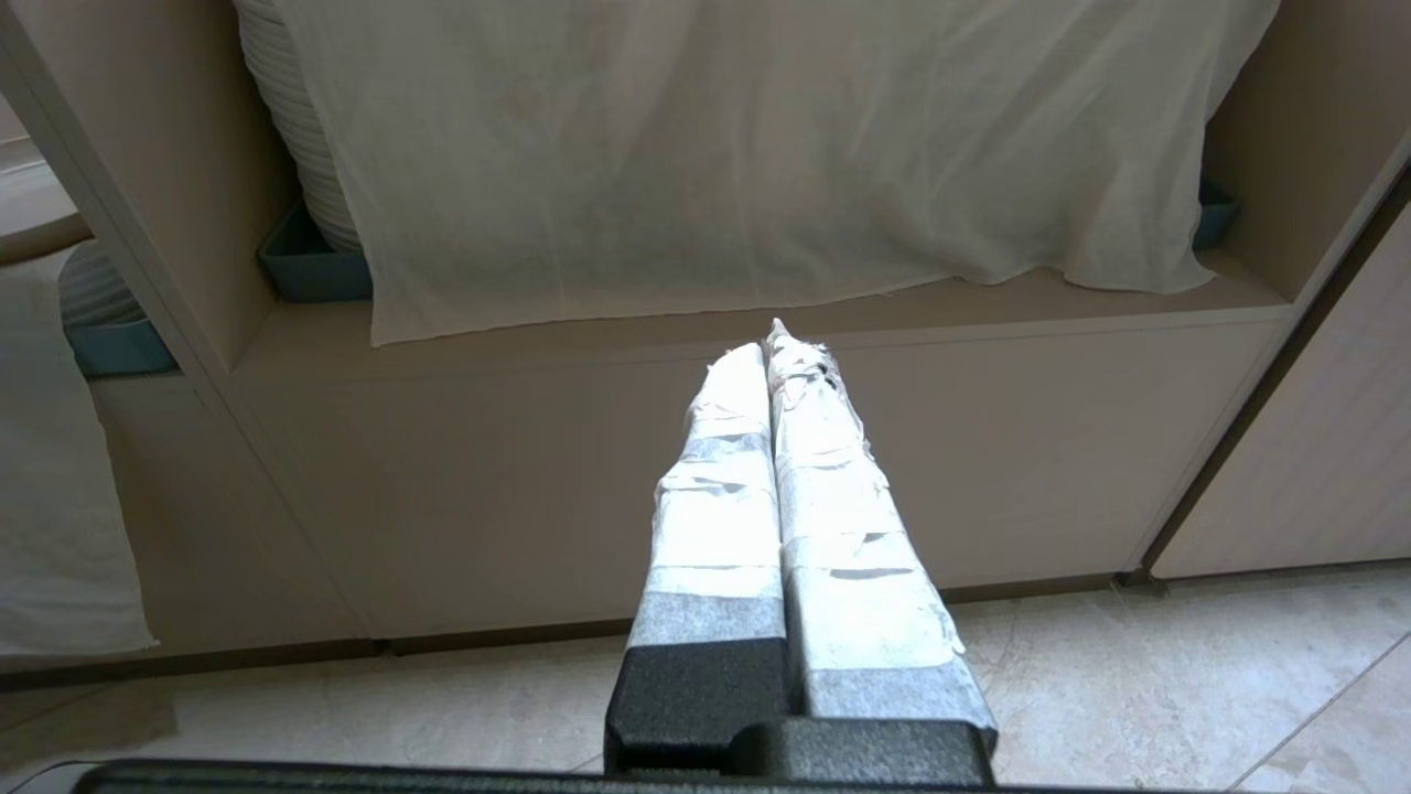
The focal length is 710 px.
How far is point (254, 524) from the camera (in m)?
0.620
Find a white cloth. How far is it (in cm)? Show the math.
Location: (620, 158)
Edge pixels: (338, 172), (1198, 172)
Size in the image = 1198 - 338 = 860 px
Real size: about 64.5 cm
Depth = focal length * real size / size in the image = 710 * 64.5 / 860 = 53.2 cm
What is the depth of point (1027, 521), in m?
0.710
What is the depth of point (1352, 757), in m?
0.710
